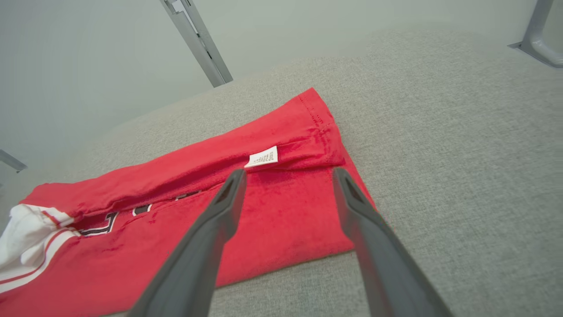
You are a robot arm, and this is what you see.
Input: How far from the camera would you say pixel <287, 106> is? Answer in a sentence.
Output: In this image, the depth of pixel <287, 106> is roughly 233 millimetres.
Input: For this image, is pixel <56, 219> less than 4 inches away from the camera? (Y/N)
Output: N.
